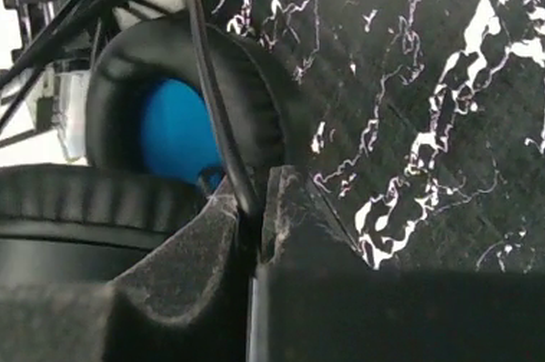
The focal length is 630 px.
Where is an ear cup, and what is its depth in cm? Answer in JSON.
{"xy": [43, 201], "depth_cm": 19.5}
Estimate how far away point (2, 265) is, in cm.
18.9
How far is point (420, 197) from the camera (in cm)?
36.3
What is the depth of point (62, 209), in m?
0.196
